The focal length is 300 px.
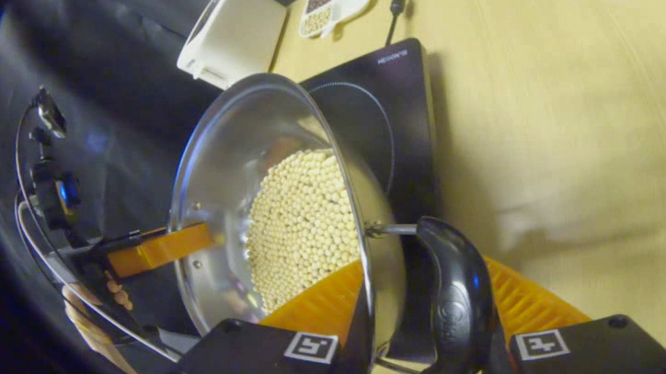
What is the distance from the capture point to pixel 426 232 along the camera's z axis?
4.02 inches

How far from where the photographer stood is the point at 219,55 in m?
0.398

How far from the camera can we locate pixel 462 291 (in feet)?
0.283

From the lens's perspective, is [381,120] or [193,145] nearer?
[381,120]

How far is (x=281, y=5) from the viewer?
46.8 cm

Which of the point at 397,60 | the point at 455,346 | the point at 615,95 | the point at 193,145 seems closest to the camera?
the point at 455,346

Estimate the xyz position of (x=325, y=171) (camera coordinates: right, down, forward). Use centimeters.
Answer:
(-0.6, -1.3, 22.9)

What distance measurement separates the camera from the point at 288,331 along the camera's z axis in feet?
0.271

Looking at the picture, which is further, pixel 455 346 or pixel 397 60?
pixel 397 60

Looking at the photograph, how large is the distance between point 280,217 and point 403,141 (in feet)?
0.467

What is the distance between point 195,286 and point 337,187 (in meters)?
0.225

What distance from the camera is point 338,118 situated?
0.239 m

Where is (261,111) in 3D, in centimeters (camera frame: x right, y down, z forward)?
(-5.9, -6.4, 22.3)

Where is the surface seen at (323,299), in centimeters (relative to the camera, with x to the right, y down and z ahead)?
(-0.7, 5.2, 11.4)

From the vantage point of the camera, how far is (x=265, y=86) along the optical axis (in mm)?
188

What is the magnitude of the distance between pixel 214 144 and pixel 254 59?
0.247 m

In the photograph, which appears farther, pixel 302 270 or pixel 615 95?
pixel 302 270

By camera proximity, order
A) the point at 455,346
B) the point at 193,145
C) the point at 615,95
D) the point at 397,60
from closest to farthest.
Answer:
the point at 455,346 → the point at 615,95 → the point at 397,60 → the point at 193,145

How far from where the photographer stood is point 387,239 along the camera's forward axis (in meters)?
0.123

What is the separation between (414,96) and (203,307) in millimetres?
323

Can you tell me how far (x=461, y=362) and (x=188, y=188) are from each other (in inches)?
11.49

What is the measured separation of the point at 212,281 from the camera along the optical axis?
11.91 inches

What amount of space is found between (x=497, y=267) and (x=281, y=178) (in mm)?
204
